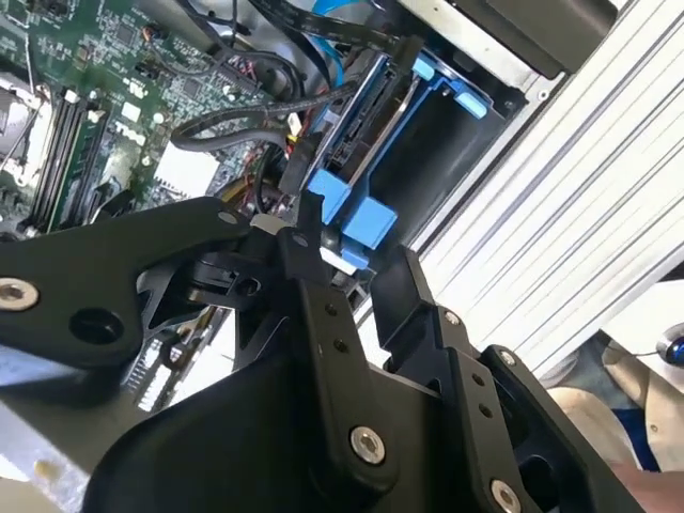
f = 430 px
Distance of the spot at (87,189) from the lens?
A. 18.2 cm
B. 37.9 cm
B.
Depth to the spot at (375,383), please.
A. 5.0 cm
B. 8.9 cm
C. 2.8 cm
B.
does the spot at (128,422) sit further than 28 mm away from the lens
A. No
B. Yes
B.
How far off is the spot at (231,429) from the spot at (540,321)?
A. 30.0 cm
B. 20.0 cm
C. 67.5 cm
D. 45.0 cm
D.
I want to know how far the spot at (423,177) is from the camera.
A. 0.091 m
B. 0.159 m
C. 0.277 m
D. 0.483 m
C.
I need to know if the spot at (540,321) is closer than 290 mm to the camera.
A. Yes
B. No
B.
